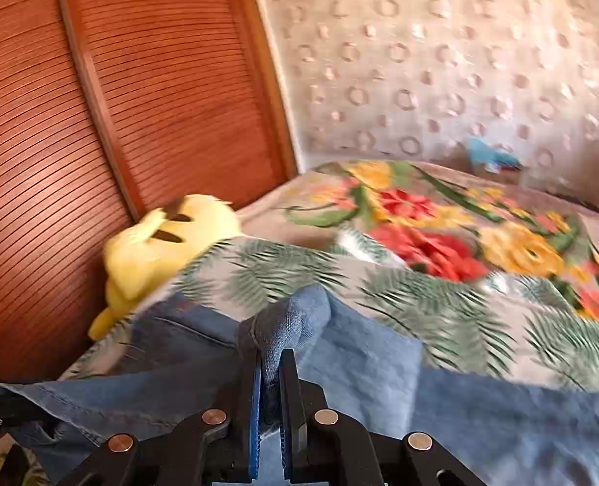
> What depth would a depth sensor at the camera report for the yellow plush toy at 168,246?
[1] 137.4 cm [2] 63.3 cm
[2]
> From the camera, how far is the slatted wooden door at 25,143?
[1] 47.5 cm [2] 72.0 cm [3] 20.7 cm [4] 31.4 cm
[1]
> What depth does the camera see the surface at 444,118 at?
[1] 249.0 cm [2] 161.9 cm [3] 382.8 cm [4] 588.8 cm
[2]
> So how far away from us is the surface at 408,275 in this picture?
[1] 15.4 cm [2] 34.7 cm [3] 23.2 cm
[2]
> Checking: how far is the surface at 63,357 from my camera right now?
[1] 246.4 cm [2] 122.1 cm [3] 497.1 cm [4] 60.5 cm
[4]
